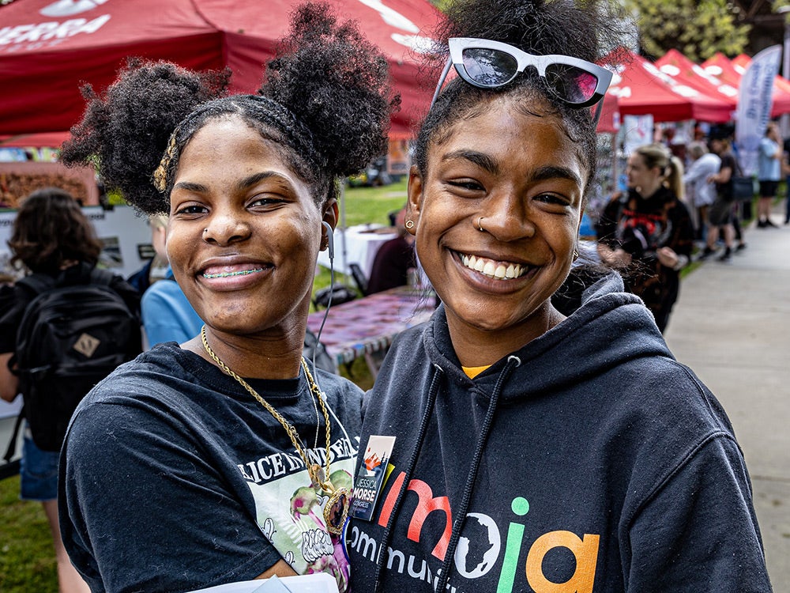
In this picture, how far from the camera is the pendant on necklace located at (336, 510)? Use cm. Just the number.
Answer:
115.6
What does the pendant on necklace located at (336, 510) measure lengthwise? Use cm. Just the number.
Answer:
5.1
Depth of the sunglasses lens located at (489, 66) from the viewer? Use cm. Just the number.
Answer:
105.7
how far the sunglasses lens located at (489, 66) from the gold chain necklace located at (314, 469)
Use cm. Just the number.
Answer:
46.4
